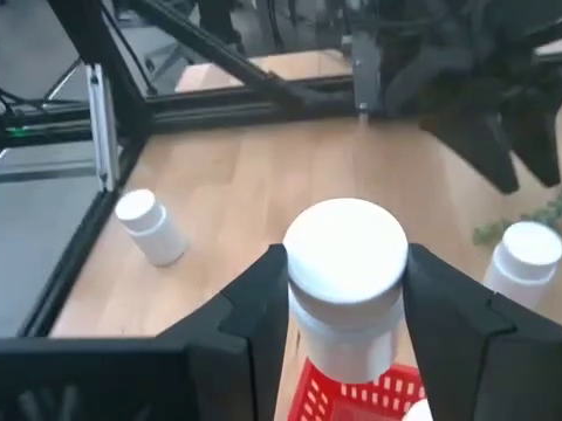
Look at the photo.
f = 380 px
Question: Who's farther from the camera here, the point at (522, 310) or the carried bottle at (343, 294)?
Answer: I'd go with the carried bottle at (343, 294).

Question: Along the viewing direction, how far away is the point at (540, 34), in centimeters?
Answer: That's 25.7 centimeters.

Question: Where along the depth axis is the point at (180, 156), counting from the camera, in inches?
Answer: That's 19.8 inches.

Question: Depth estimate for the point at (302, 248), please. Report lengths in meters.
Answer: Maybe 0.103 meters.

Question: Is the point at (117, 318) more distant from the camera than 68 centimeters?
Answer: no

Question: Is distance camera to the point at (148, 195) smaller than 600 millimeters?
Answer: yes

